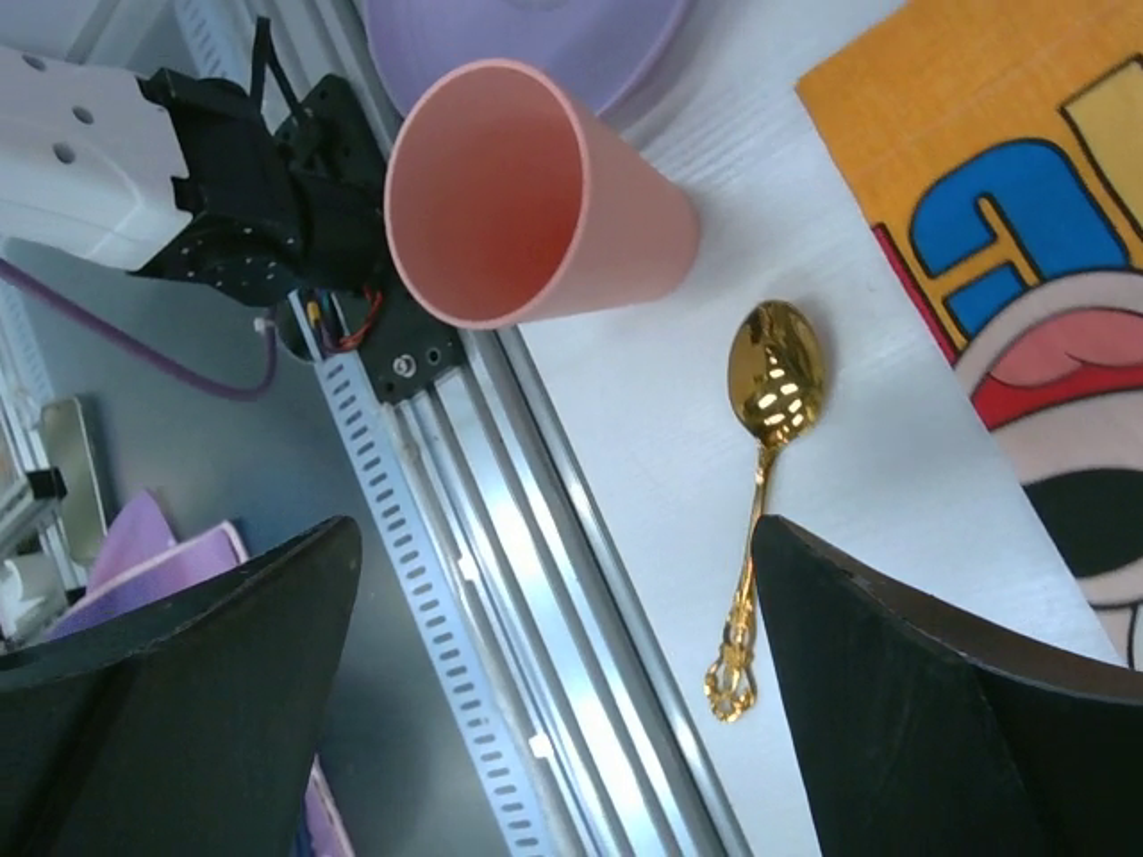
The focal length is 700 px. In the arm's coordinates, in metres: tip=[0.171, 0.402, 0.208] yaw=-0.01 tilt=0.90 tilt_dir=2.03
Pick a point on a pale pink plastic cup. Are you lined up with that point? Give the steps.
Pale pink plastic cup: at (525, 215)
Spot straight below the gripper: (767, 445)
Error right in the image ≈ -0.088 m
Error up in the image ≈ 0.097 m
Image right, in the arm's axes = (cos(yaw), sin(yaw)) = (cos(-0.01), sin(-0.01)) = (1.000, -0.010)
Image up, in the arm's axes = (-sin(yaw), cos(yaw)) = (0.010, 1.000)
Move = error right × image right + error up × image up = -0.088 × (1.000, -0.010) + 0.097 × (0.010, 1.000) = (-0.087, 0.098) m
New position = tip + move = (0.171, 0.402) + (-0.087, 0.098) = (0.084, 0.500) m
Length of the move = √((-0.087)² + 0.098²) = 0.131 m
Lined up (within 0.02 m)? 0.131 ≥ 0.02, so no
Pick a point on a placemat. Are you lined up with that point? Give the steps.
Placemat: at (977, 120)
Spot straight below the gripper: (767, 445)
Error right in the image ≈ 0.076 m
Error up in the image ≈ 0.128 m
Image right, in the arm's axes = (cos(yaw), sin(yaw)) = (cos(-0.01), sin(-0.01)) = (1.000, -0.010)
Image up, in the arm's axes = (-sin(yaw), cos(yaw)) = (0.010, 1.000)
Move = error right × image right + error up × image up = 0.076 × (1.000, -0.010) + 0.128 × (0.010, 1.000) = (0.077, 0.127) m
New position = tip + move = (0.171, 0.402) + (0.077, 0.127) = (0.248, 0.529) m
Length of the move = √(0.077² + 0.127²) = 0.149 m
Lined up (within 0.02 m)? 0.149 ≥ 0.02, so no
